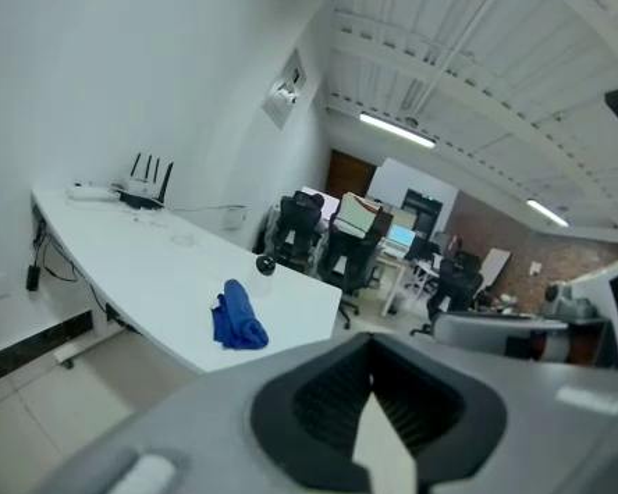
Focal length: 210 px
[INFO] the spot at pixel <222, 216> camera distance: 1.59 m
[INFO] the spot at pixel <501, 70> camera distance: 0.98 m
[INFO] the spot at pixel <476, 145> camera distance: 2.37 m
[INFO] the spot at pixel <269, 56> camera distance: 1.25 m
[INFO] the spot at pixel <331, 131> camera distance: 3.61 m
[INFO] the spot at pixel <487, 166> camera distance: 2.71 m
